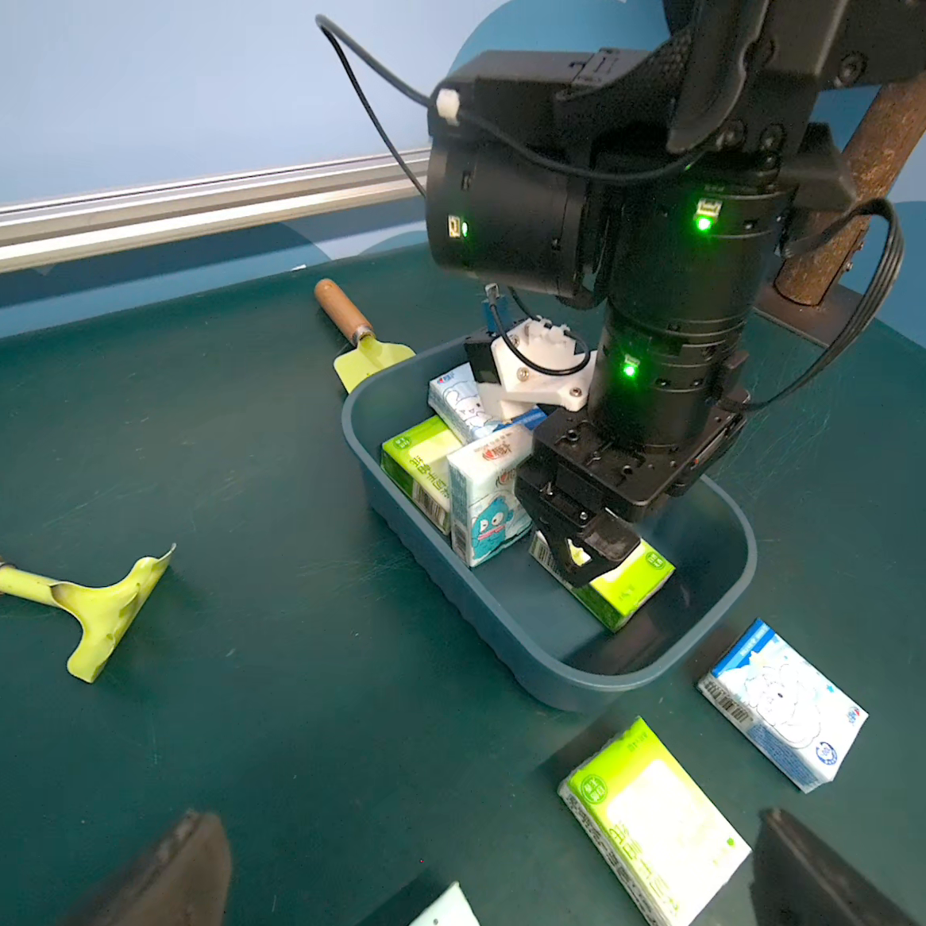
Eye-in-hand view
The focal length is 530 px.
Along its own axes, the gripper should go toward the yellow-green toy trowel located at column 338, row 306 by 12.7cm to the left and 2.9cm up.
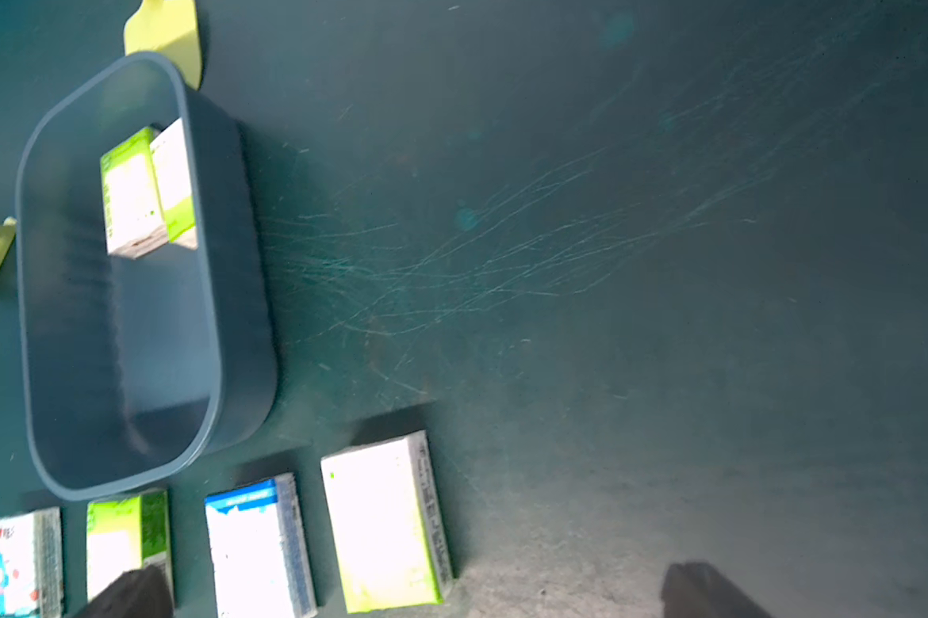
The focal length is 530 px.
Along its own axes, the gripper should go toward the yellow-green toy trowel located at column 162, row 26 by 18.9cm to the left and 8.3cm up.
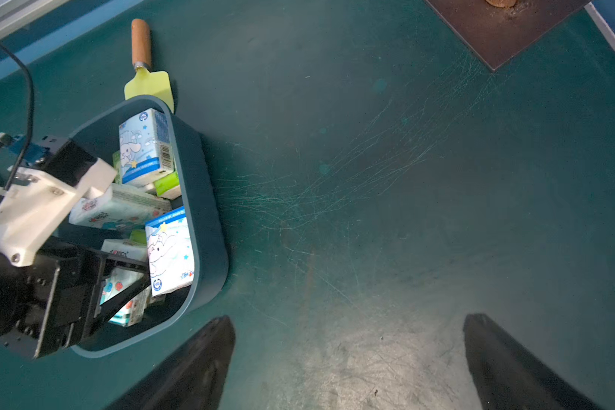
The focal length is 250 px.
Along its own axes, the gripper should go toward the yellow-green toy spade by 29.1cm to the left and 5.6cm up.
